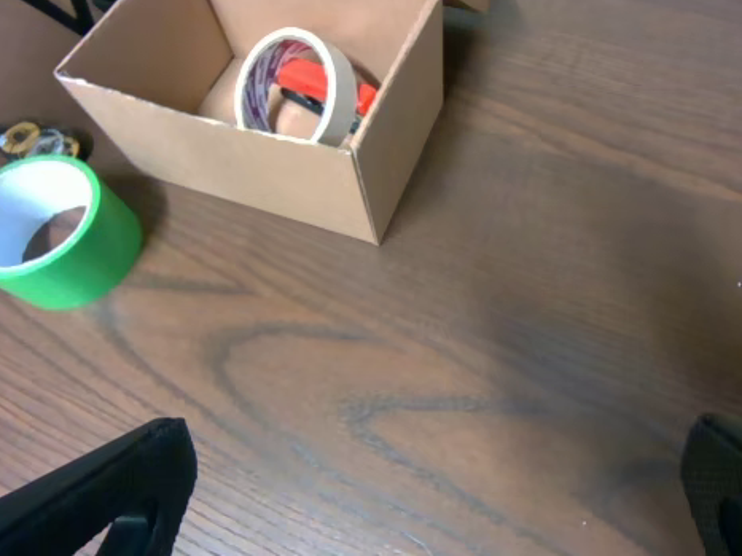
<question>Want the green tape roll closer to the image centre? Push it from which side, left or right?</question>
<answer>Left.</answer>
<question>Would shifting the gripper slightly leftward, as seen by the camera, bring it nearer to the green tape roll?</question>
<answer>Yes.</answer>
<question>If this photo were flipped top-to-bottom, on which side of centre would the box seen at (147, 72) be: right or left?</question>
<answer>Left.</answer>
